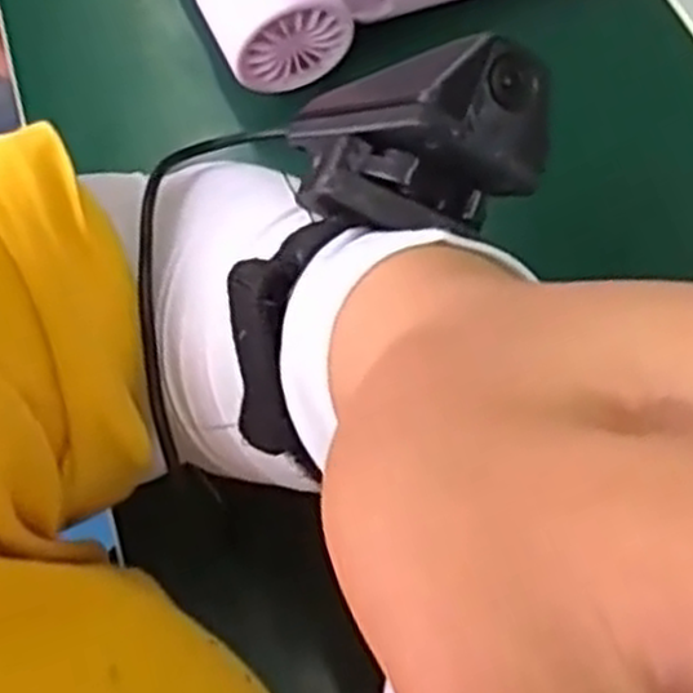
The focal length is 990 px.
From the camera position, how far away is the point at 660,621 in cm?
8.2

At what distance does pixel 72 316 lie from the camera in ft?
0.812

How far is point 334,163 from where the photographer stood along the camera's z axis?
0.201 meters

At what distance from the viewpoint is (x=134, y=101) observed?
439mm
